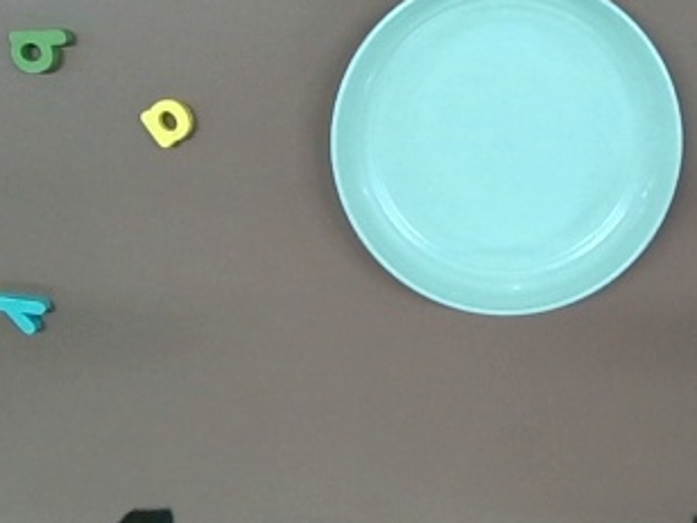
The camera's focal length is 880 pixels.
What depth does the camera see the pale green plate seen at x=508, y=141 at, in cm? Approx. 50.4 centimetres.
